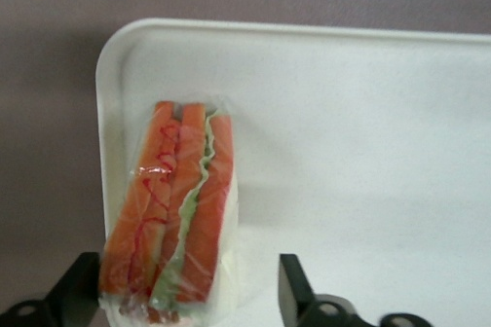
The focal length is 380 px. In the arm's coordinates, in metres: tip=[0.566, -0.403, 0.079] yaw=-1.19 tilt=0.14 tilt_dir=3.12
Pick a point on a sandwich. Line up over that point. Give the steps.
Sandwich: at (173, 217)
Going straight down, the gripper lands at: (191, 265)
Gap right in the picture: about -0.007 m
Gap up in the picture: about 0.023 m
Picture right, in the arm's axes = (cos(yaw), sin(yaw)) = (cos(-1.19), sin(-1.19)) = (0.372, -0.928)
Picture up, in the arm's axes = (-sin(yaw), cos(yaw)) = (0.928, 0.372)
Move = gap right * picture right + gap up * picture up = -0.007 * (0.372, -0.928) + 0.023 * (0.928, 0.372) = (0.019, 0.015) m
Target = tip + move = (0.566, -0.403) + (0.019, 0.015) = (0.585, -0.388) m
Length of the move = sqrt(0.019^2 + 0.015^2) = 0.024 m
Lined up already (within 0.02 m)? 0.024 >= 0.02, so no
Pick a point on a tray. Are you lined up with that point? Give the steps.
Tray: at (373, 149)
Going straight down, the gripper lands at: (191, 265)
Gap right in the picture: about 0.100 m
Gap up in the picture: about 0.029 m
Picture right, in the arm's axes = (cos(yaw), sin(yaw)) = (cos(-1.19), sin(-1.19)) = (0.372, -0.928)
Picture up, in the arm's axes = (-sin(yaw), cos(yaw)) = (0.928, 0.372)
Move = gap right * picture right + gap up * picture up = 0.100 * (0.372, -0.928) + 0.029 * (0.928, 0.372) = (0.064, -0.082) m
Target = tip + move = (0.566, -0.403) + (0.064, -0.082) = (0.630, -0.485) m
Length of the move = sqrt(0.064^2 + (-0.082)^2) = 0.104 m
Lined up (within 0.02 m)? 0.104 >= 0.02, so no
